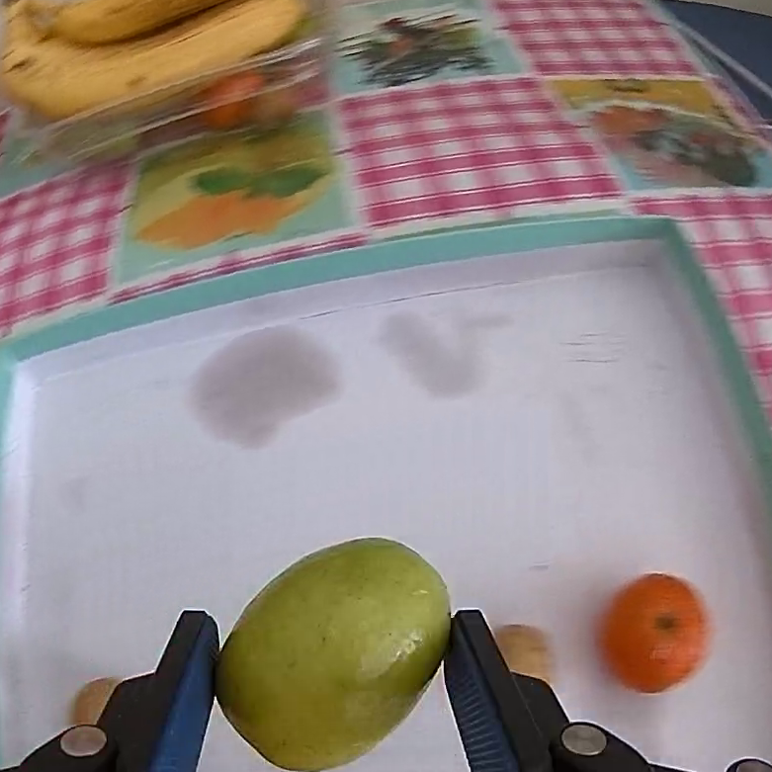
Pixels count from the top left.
<question>In a nearest-first ordering of the mandarin at (654, 633) and the green mango at (333, 654) by distance from the camera, would placing the green mango at (333, 654) second be wrong or correct?</question>
<answer>Wrong.</answer>
<question>If the robot shifts sideways to the camera's right, does it go toward or away from the white tray at (719, 306)?</question>
<answer>Toward.</answer>
<question>If a robot cleared objects in order of distance from the camera, nearest first, would the green mango at (333, 654) be cleared before the mandarin at (654, 633)?</question>
<answer>Yes.</answer>
<question>Were the white tray at (719, 306) exchanged with an item placed at the very middle of the picture, in which direction, left or right, would the item be carried?</question>
<answer>Right.</answer>
